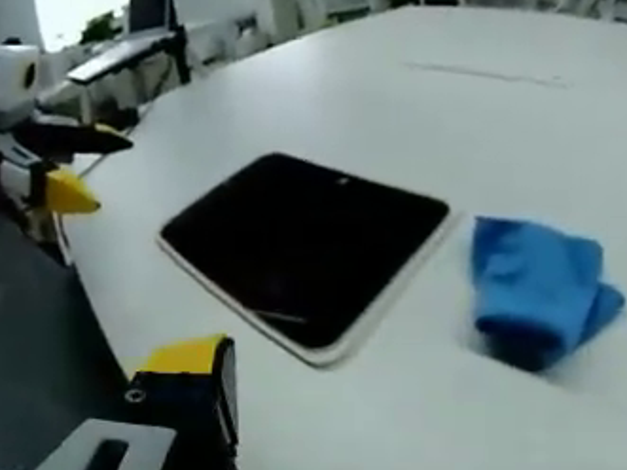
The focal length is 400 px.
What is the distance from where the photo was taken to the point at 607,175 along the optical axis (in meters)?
0.281

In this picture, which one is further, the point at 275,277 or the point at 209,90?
the point at 209,90

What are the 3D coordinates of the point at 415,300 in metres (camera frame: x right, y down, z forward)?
(0.062, 0.042, 0.243)

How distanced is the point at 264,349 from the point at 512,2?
2342 millimetres

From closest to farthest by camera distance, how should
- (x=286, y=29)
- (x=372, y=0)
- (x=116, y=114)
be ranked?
(x=116, y=114), (x=372, y=0), (x=286, y=29)

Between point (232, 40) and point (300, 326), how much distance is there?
5620 millimetres

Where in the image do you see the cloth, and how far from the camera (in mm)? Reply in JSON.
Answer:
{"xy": [540, 290], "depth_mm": 194}

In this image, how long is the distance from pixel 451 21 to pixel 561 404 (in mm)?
1007

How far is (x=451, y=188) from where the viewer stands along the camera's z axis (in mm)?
324

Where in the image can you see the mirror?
(307, 243)

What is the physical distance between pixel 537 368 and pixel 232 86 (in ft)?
2.365

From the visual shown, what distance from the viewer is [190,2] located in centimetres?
452.5

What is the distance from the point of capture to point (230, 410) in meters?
0.105

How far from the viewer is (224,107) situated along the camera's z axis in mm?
641

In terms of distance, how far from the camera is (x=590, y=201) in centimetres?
26.2

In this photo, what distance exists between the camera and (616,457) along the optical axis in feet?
0.418

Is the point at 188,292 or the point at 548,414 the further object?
the point at 188,292

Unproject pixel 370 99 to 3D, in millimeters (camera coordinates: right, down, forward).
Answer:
(74, -186, 526)

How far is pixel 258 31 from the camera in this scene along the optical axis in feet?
15.553
